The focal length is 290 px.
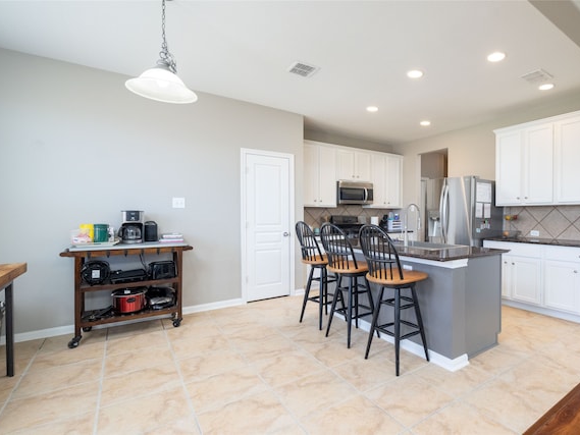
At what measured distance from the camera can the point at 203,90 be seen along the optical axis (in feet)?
11.7

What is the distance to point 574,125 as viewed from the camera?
3294 mm

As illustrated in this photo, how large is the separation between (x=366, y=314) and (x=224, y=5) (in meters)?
2.85

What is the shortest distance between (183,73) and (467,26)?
2.71 m

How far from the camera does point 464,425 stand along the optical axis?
63.7 inches

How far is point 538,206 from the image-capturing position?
3.84 metres

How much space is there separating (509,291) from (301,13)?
404cm

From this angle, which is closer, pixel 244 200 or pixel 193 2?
pixel 193 2

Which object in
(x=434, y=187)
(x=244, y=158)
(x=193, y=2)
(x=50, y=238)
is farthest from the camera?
(x=434, y=187)

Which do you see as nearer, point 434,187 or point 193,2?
point 193,2

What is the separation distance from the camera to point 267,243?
4.11 m

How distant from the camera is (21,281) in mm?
2849

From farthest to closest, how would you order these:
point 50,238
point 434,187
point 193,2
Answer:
point 434,187 > point 50,238 > point 193,2

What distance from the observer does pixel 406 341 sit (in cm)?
256

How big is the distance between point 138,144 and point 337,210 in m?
3.43

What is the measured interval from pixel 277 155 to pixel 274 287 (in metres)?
1.91

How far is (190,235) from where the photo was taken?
141 inches

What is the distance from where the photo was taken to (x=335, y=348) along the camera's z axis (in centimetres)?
257

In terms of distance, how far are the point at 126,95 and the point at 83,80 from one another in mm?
396

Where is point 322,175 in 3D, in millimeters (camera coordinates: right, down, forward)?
(561, -707, 4873)

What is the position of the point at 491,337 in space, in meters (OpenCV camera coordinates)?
(1.82, 1.08, 2.55)

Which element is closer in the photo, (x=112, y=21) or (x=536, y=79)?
(x=112, y=21)

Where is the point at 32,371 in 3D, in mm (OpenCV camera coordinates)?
(-1995, 1194, 2291)
